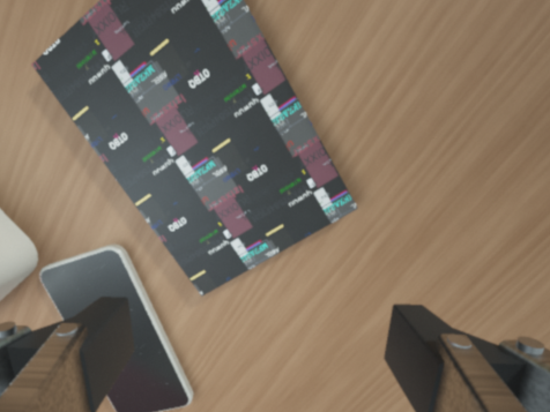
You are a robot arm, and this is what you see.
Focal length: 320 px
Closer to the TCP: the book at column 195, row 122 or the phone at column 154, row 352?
Between the book at column 195, row 122 and the phone at column 154, row 352, the closer to the fingers is the book.
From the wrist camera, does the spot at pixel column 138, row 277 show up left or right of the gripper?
With respect to the fingers, the spot at pixel column 138, row 277 is located on the left.
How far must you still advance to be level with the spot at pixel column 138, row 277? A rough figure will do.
The forward offset of the spot at pixel column 138, row 277 from the gripper's fingertips along the gripper's pointing direction is 5 inches.
